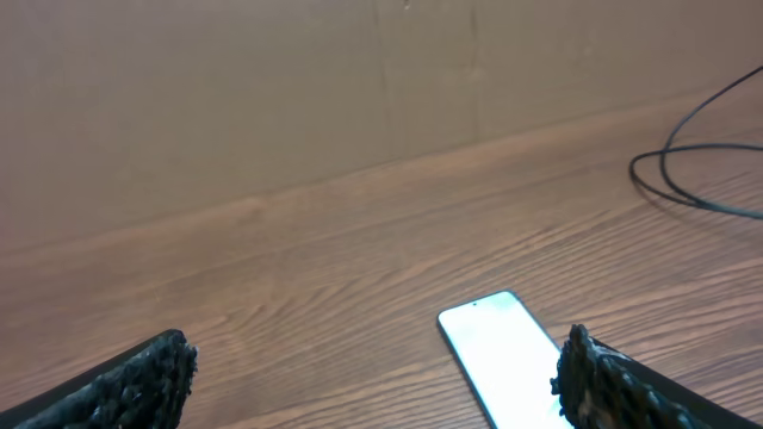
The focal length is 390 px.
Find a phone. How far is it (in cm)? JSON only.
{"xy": [504, 347], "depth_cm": 30.6}
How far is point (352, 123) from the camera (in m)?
0.59
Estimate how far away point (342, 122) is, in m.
0.58
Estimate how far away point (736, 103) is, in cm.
64.0
